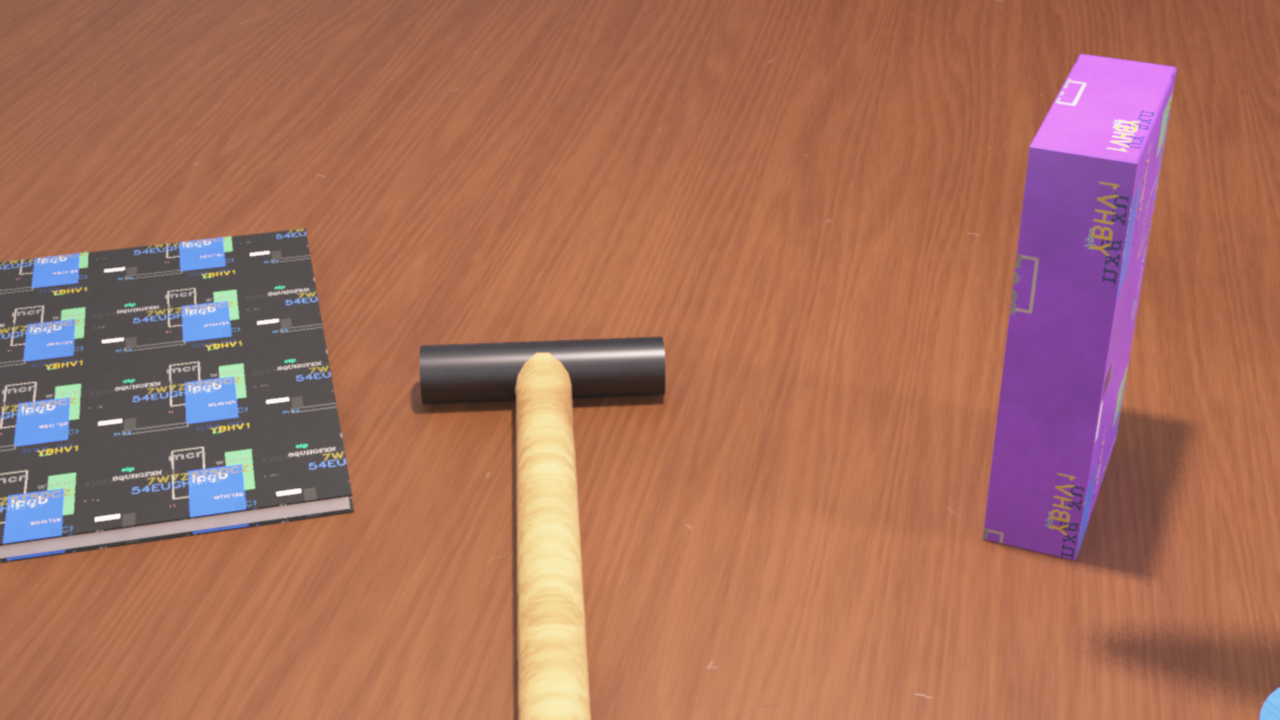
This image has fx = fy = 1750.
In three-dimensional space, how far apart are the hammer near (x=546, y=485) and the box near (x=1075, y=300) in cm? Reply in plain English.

It's about 21.8 cm.

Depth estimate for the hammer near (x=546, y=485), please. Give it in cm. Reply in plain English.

Approximately 70.1 cm.

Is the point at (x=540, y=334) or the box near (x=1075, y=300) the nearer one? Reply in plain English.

The box near (x=1075, y=300) is closest.

